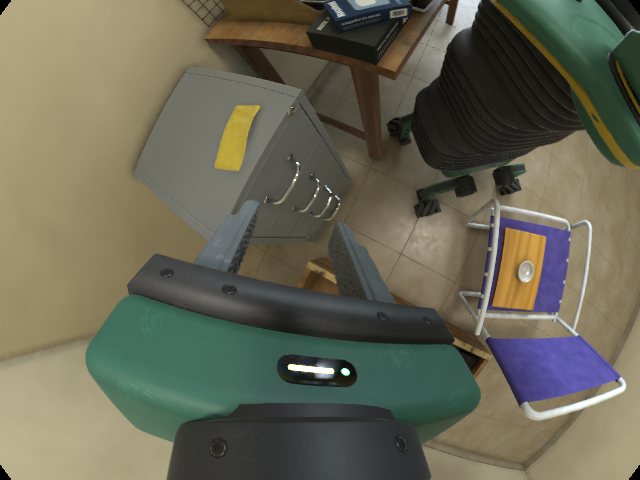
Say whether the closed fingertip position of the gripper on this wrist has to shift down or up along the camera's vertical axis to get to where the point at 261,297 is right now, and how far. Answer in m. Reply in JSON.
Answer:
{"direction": "down", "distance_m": 0.028}

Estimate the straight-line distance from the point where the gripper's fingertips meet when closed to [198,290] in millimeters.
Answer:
128

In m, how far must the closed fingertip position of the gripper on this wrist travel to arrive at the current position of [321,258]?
0.905

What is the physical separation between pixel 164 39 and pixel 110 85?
0.189m

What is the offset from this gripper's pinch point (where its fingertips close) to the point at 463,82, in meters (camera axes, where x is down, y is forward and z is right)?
(-0.328, 0.177, 0.329)

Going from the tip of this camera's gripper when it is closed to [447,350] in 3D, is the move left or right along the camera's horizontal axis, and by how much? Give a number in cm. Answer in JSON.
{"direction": "right", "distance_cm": 6.2}

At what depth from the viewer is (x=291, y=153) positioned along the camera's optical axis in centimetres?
51.0

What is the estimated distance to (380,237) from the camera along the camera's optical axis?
3.536ft

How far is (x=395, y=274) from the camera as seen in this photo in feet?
3.480

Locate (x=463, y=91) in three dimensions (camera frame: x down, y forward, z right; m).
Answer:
(-0.332, 0.385, 0.321)

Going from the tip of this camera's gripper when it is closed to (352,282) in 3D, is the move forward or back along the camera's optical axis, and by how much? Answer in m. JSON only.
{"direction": "back", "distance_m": 0.062}

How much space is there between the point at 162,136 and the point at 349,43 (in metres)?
0.520

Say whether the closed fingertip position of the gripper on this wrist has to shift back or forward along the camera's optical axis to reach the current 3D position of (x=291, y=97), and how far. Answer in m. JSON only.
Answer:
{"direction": "forward", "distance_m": 0.215}

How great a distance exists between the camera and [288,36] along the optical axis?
0.381 m

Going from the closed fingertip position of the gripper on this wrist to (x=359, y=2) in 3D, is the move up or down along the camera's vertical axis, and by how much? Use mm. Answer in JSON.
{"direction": "up", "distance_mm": 405}

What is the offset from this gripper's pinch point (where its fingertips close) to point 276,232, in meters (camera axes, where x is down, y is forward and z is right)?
(-0.011, 0.500, -0.108)

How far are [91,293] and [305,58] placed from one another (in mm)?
1349

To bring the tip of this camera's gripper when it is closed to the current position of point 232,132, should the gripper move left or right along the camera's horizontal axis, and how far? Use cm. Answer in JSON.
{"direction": "left", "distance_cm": 16.2}

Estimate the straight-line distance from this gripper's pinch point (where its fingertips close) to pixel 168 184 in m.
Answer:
0.479

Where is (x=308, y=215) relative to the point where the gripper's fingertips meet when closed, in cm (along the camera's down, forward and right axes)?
(-7.8, 67.2, -2.2)
